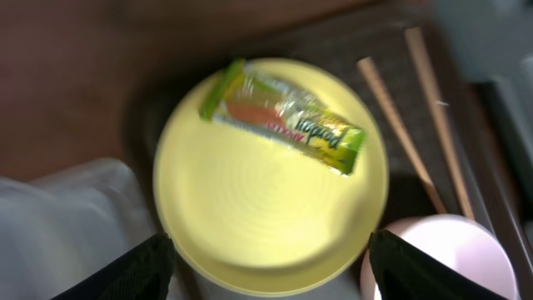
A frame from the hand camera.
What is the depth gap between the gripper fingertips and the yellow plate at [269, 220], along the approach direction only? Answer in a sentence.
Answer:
The forward distance from the fingertips along the gripper's pointing direction to the yellow plate is 10.9 cm.
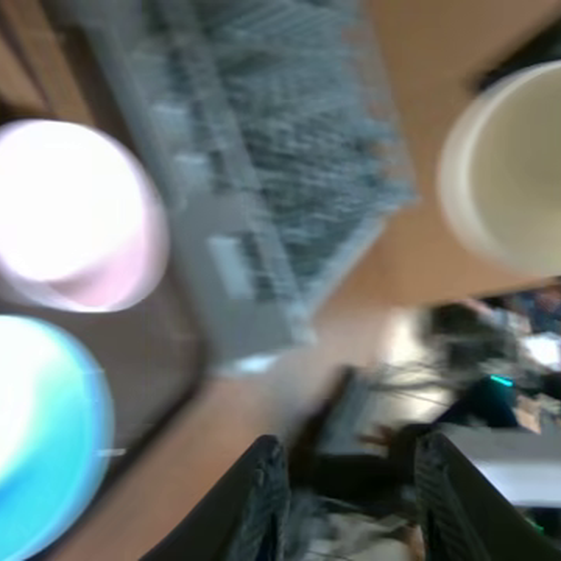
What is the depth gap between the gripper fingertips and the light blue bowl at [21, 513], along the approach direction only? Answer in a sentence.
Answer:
The forward distance from the fingertips along the gripper's pointing direction to the light blue bowl is 11.3 cm.
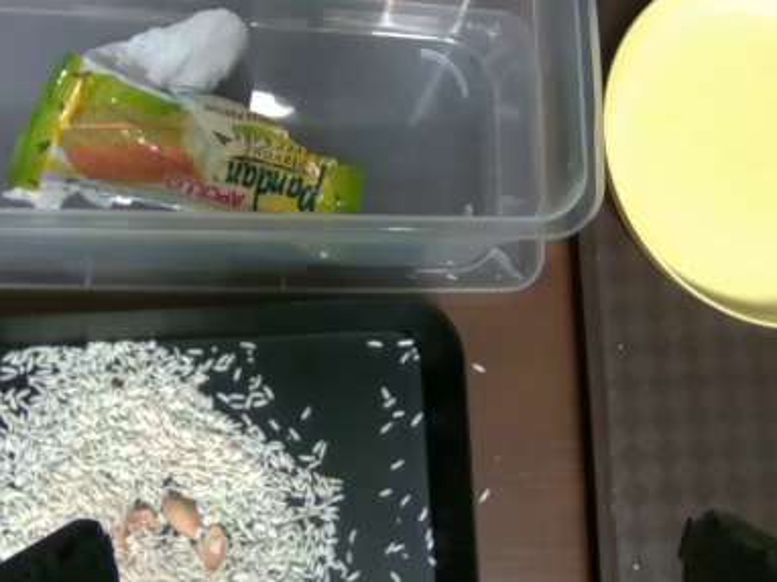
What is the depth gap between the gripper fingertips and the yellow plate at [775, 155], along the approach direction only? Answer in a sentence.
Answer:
The forward distance from the fingertips along the gripper's pointing direction to the yellow plate is 27.6 cm.
